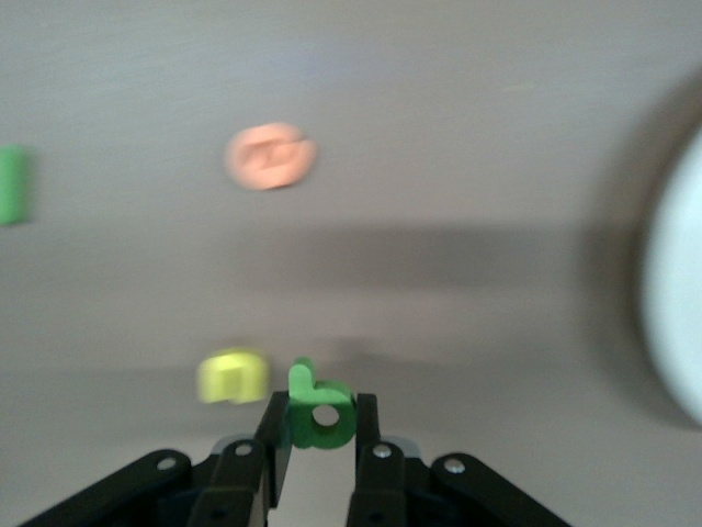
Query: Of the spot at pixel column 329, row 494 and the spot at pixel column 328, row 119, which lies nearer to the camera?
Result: Depth-wise, of the spot at pixel column 329, row 494 and the spot at pixel column 328, row 119, the nearer is the spot at pixel column 328, row 119.
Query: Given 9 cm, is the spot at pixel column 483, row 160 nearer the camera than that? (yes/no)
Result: no
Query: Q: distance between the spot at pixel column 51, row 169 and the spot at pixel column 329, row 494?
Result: In the real scene, the spot at pixel column 51, row 169 and the spot at pixel column 329, row 494 are separated by 20.3 cm, point to point.
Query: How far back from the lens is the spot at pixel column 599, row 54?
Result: In camera coordinates, the spot at pixel column 599, row 54 has a depth of 18.2 cm.
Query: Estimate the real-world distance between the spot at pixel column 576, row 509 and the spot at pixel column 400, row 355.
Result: In the real scene, the spot at pixel column 576, row 509 and the spot at pixel column 400, row 355 are separated by 13.9 cm, point to point.
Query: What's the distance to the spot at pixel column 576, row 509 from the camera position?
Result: The depth of the spot at pixel column 576, row 509 is 23.4 cm.
